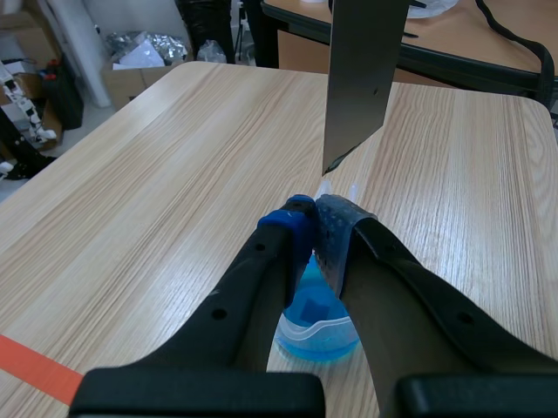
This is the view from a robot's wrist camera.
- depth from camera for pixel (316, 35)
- ~79.7 cm
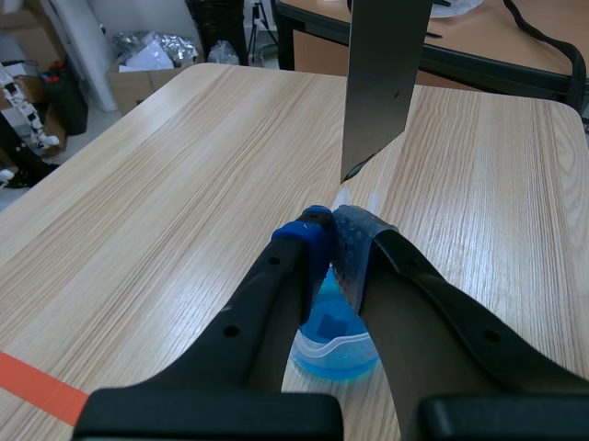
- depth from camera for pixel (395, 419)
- ~23.2 cm
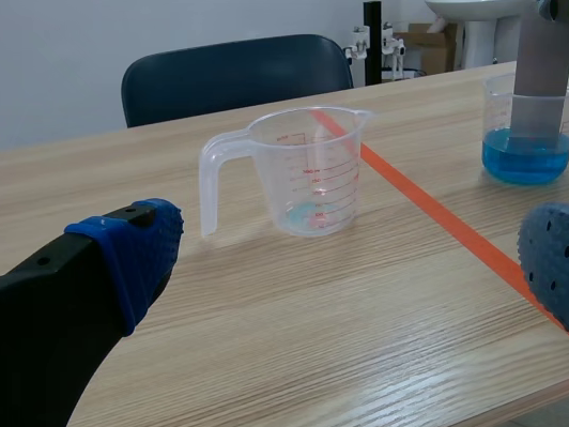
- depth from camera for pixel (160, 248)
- ~10.5 cm
